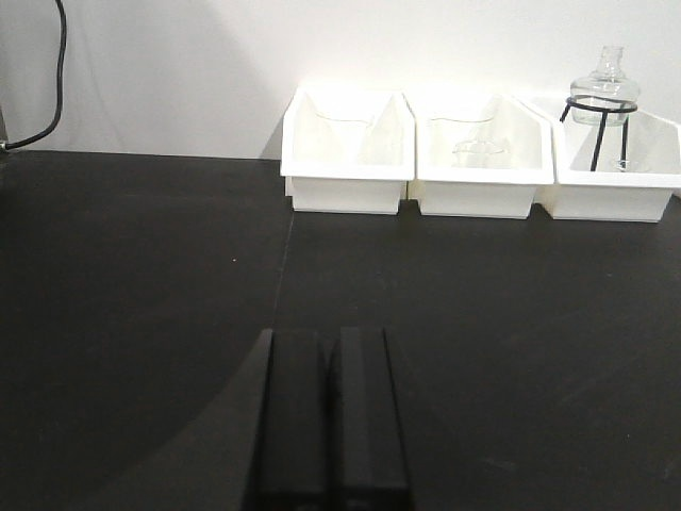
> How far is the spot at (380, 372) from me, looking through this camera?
9.7 centimetres.
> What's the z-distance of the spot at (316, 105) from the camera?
77.3 centimetres.
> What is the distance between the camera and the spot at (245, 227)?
60.0 centimetres.
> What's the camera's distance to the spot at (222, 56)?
77.2 centimetres.
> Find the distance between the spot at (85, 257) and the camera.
52.7 centimetres.
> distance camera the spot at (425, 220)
63.2 centimetres.
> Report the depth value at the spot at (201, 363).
38.5 centimetres.
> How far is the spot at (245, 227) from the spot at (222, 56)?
31.1 centimetres.
